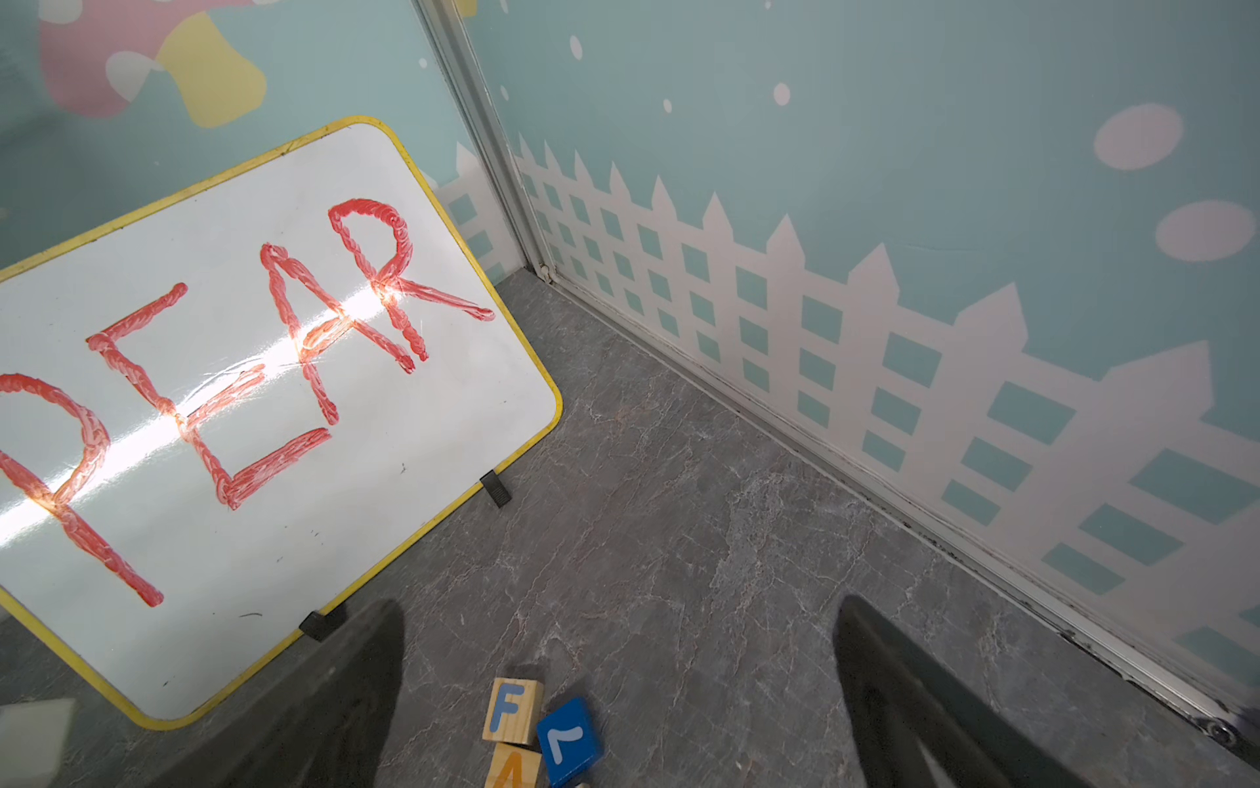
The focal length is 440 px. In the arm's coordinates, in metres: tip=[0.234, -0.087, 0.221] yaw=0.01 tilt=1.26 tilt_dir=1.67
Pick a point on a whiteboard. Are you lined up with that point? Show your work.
Whiteboard: at (369, 469)
Where the gripper would land, going straight down: (718, 770)
Gap right in the image ≈ -0.240 m
Gap up in the image ≈ 0.167 m
Image right, in the arm's axes = (cos(yaw), sin(yaw)) = (cos(0.01), sin(0.01)) = (1.000, 0.010)
Image up, in the arm's axes = (-sin(yaw), cos(yaw)) = (-0.010, 1.000)
Move = gap right × image right + gap up × image up = -0.240 × (1.000, 0.010) + 0.167 × (-0.010, 1.000) = (-0.242, 0.165) m
Target = tip + move = (0.234, -0.087) + (-0.242, 0.165) = (-0.008, 0.078) m
Length of the move = √((-0.242)² + 0.165²) = 0.293 m
Lined up (within 0.02 m)? 0.293 ≥ 0.02, so no
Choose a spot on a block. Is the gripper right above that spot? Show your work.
Block: at (514, 710)
Where the gripper would land, going straight down: (718, 770)
Gap right in the image ≈ -0.120 m
Gap up in the image ≈ 0.027 m
Image right, in the arm's axes = (cos(yaw), sin(yaw)) = (cos(0.01), sin(0.01)) = (1.000, 0.010)
Image up, in the arm's axes = (-sin(yaw), cos(yaw)) = (-0.010, 1.000)
Move = gap right × image right + gap up × image up = -0.120 × (1.000, 0.010) + 0.027 × (-0.010, 1.000) = (-0.120, 0.026) m
Target = tip + move = (0.234, -0.087) + (-0.120, 0.026) = (0.114, -0.061) m
Length of the move = √((-0.120)² + 0.026²) = 0.123 m
Lined up (within 0.02 m)? 0.123 ≥ 0.02, so no
